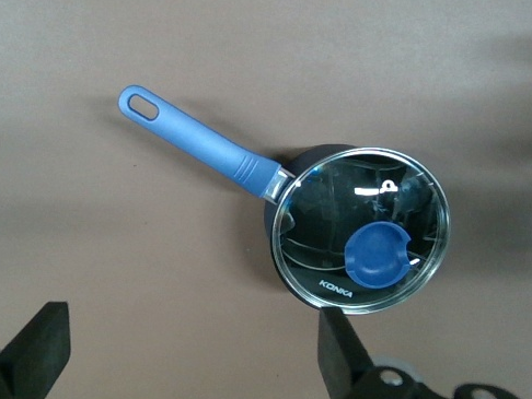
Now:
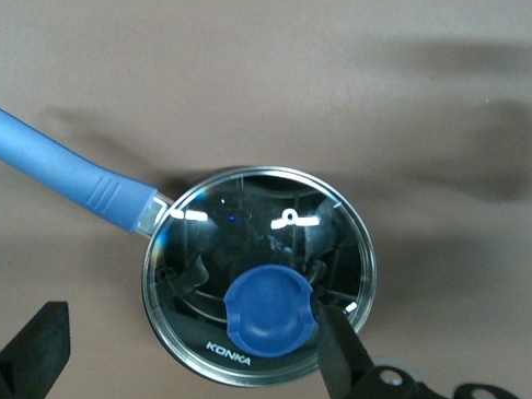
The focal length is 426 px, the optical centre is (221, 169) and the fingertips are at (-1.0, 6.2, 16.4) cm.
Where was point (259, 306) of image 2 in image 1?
[369, 252]
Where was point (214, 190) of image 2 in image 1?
[329, 166]
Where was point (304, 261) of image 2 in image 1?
[399, 219]
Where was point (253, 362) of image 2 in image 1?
[356, 294]
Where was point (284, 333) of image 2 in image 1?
[387, 271]
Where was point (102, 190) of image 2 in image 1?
[245, 166]
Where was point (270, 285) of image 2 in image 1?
[378, 236]
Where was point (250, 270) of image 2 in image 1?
[364, 225]
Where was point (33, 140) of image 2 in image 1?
[196, 128]
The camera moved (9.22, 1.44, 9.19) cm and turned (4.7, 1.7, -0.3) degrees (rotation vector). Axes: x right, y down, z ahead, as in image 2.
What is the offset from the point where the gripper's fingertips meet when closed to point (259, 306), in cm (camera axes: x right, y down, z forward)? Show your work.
In image 1: (369, 252)
Lens distortion: small
Without the rotation = (369, 252) rotated by (-4.7, -1.7, 0.3) degrees = (357, 289)
Parallax in x = 357 - 259 = 98 px
Pixels from centre = 357 - 221 = 136 px
Depth = (focal length * move right - pixels from centre * move ahead) / parallax = (426 * 9.22 - 136 * 9.19) / 98 = (3927.72 - 1249.84) / 98 = 2677.88 / 98 = 27.3 cm
Right of the camera = (x - centre x) * depth / focal length = (259 - 221) * 27.3 / 426 = 2.4 cm
Down from the camera = (y - centre y) * depth / focal length = (306 - 169) * 27.3 / 426 = 8.8 cm
From the fingertips = (right, down, depth) - fingertips = (2.4, 8.8, 27.3) - (-1.0, 6.2, 16.4) = (3.4, 2.6, 10.9) cm
Would the fingertips close on that exact spot? no
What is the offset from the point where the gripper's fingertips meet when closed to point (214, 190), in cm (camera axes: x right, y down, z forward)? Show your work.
In image 1: (329, 166)
Lens distortion: small
Without the rotation = (329, 166) rotated by (-4.7, -1.7, 0.3) degrees = (316, 201)
Parallax in x = 316 - 214 = 102 px
Pixels from centre = 316 - 221 = 95 px
Depth = (focal length * move right - pixels from centre * move ahead) / parallax = (426 * 9.22 - 95 * 9.19) / 102 = (3927.72 - 873.05) / 102 = 3054.67 / 102 = 29.9 cm
Right of the camera = (x - centre x) * depth / focal length = (214 - 221) * 29.9 / 426 = -0.5 cm
Down from the camera = (y - centre y) * depth / focal length = (190 - 169) * 29.9 / 426 = 1.5 cm
From the fingertips = (right, down, depth) - fingertips = (-0.5, 1.5, 29.9) - (-1.0, 6.2, 16.4) = (0.5, -4.7, 13.5) cm
Would the fingertips close on that exact spot? no
